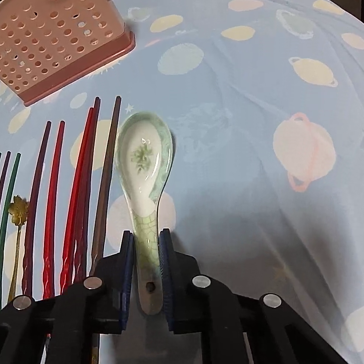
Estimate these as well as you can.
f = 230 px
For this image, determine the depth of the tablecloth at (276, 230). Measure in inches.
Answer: 4.4 in
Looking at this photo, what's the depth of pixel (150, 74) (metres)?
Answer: 0.200 m
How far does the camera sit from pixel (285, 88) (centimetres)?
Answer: 14.8 cm
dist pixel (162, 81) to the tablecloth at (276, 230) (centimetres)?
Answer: 15.1 cm
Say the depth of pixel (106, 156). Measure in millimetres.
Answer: 169 mm
